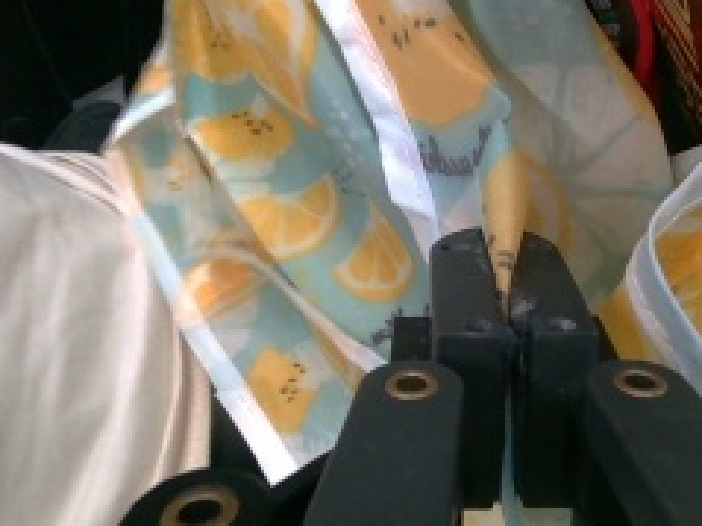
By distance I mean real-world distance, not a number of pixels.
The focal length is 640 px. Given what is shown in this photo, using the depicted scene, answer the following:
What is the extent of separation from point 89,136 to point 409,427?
349 millimetres

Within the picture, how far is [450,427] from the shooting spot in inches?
2.56

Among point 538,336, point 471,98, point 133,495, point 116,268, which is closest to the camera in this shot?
point 538,336

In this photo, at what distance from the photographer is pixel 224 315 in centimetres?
19.9

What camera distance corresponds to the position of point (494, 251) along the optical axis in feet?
0.318

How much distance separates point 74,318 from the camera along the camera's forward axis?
0.217 metres

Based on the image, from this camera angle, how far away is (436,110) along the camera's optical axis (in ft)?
0.329

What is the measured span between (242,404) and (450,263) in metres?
0.110

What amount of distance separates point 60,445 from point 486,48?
16.1cm

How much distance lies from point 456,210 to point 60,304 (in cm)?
15.6

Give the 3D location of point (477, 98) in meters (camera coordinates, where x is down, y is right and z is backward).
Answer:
(-0.025, 0.019, -0.096)

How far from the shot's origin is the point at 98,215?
0.820 ft

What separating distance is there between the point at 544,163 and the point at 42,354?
0.527 feet

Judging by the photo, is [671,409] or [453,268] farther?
[453,268]

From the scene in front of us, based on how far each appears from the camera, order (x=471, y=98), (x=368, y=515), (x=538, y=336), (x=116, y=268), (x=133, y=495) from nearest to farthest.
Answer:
1. (x=368, y=515)
2. (x=538, y=336)
3. (x=471, y=98)
4. (x=133, y=495)
5. (x=116, y=268)

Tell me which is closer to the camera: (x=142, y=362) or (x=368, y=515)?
(x=368, y=515)

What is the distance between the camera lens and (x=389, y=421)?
6.7 centimetres

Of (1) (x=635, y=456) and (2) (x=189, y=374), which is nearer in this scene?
(1) (x=635, y=456)

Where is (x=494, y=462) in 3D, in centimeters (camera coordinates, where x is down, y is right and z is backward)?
(2.6, 1.9, -8.1)

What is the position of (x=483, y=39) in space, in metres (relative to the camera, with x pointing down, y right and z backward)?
(-0.044, 0.026, -0.124)

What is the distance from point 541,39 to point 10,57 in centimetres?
43.0

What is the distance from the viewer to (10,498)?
0.610ft

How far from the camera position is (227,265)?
0.669ft
